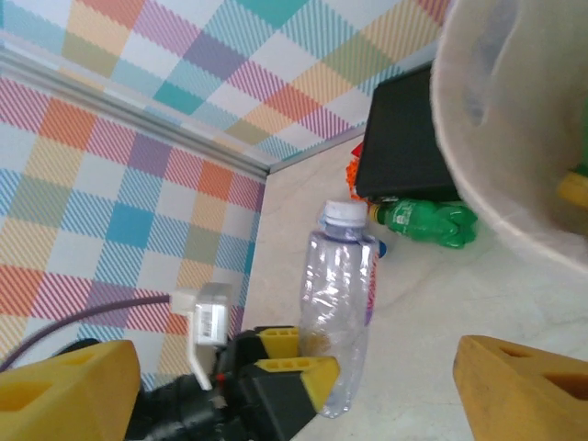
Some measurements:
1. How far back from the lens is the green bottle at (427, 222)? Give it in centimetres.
47.5 cm.
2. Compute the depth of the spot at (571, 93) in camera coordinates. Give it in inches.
10.9 in.
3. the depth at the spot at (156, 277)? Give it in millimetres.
821 mm.
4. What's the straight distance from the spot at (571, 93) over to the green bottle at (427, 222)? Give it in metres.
0.225 m.
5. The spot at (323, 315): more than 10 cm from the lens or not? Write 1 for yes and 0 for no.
1
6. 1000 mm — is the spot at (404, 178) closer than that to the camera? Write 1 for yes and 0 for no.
1
